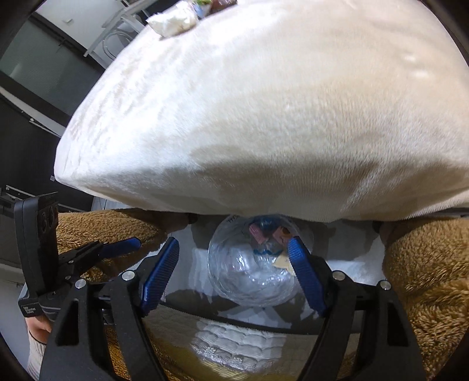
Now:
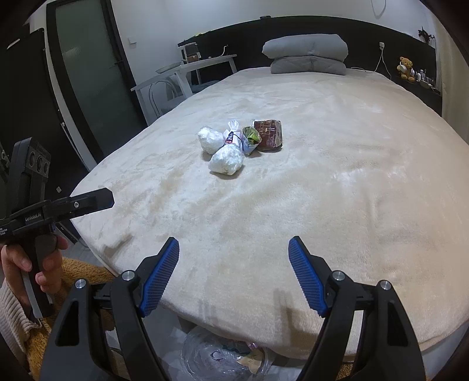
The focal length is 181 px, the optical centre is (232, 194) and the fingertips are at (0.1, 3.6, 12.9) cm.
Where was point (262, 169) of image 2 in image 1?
[218, 17]
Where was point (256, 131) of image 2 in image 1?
out of view
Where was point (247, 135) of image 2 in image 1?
[197, 3]
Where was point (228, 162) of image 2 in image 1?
[180, 17]
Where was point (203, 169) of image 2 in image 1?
[161, 43]
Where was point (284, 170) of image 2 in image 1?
[243, 12]
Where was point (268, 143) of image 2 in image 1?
[221, 3]
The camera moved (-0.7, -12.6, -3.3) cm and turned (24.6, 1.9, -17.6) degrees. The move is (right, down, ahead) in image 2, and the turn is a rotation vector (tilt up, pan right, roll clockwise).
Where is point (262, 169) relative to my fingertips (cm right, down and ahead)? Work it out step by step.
In image 1: (218, 17)
Lens distortion: too large to triangulate
Depth ≈ 28.5 cm
Right of the camera ≈ 4.9 cm
Down from the camera ≈ -4.1 cm
Offset = (right, down, depth) - fingertips = (4.9, -4.1, 28.5) - (0.1, 3.6, 12.9) = (4.8, -7.7, 15.6) cm
Between the fingers? no
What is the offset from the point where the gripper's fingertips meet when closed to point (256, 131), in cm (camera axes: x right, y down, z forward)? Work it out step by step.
In image 1: out of view, so can't triangulate
Depth ≈ 31.7 cm
Right of the camera ≈ 4.5 cm
Down from the camera ≈ -11.7 cm
Offset = (right, down, depth) - fingertips = (4.5, -11.7, 31.7) - (0.1, 3.6, 12.9) = (4.4, -15.3, 18.8) cm
Between the fingers? no
